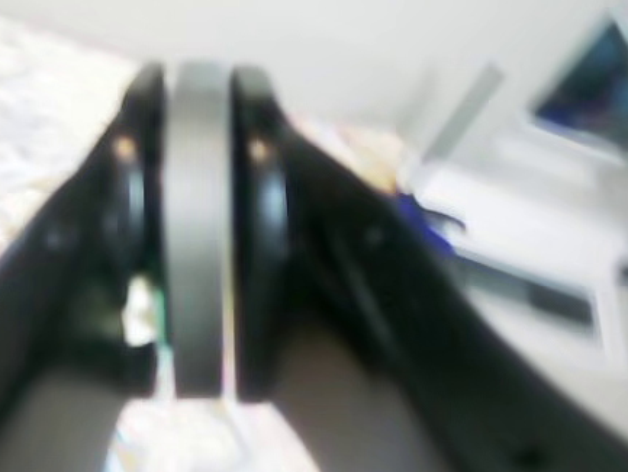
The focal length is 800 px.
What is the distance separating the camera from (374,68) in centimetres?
64.1

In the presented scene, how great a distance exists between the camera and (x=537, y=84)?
631 mm

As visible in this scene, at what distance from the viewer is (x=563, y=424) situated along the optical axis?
0.065 metres

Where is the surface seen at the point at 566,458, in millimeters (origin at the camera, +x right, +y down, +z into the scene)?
(18, 16, 61)

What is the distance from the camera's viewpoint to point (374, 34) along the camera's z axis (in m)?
0.609

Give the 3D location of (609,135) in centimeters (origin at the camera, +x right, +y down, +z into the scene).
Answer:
(30.9, -11.0, 88.7)

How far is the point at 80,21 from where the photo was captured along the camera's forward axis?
25.06 inches

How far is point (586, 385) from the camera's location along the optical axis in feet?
2.229

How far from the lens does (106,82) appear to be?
65.1 cm

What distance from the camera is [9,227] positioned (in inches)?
21.41

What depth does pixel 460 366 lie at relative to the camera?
70 millimetres

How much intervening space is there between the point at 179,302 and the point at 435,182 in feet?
2.122

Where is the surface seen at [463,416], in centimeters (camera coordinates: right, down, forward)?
(1.1, 1.4, 6.5)
